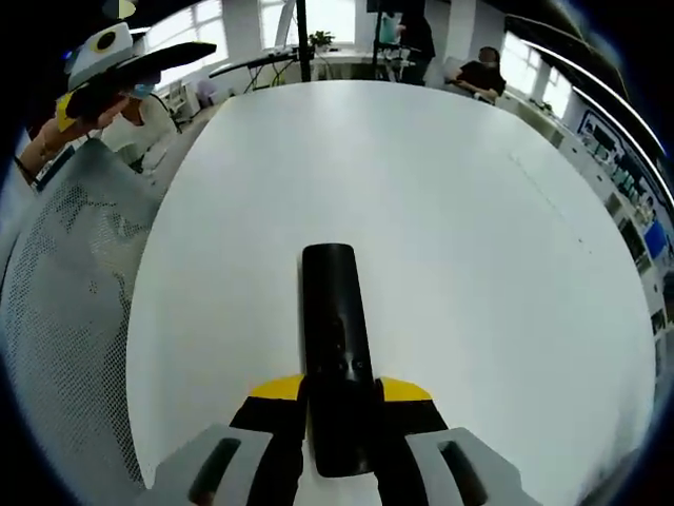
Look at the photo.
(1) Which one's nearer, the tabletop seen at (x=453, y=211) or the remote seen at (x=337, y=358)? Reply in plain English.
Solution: That would be the remote.
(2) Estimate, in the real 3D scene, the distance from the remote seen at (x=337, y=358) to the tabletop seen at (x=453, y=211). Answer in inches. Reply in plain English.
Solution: 7.1 in or so.
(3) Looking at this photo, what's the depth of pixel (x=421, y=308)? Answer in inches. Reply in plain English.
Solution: 5.8 in or so.
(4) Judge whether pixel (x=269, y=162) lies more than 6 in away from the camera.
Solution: Yes.
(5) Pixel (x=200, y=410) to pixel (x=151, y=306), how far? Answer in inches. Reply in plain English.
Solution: About 4.0 in.
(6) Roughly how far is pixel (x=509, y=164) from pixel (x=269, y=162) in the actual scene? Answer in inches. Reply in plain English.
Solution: Roughly 15.2 in in a straight line.
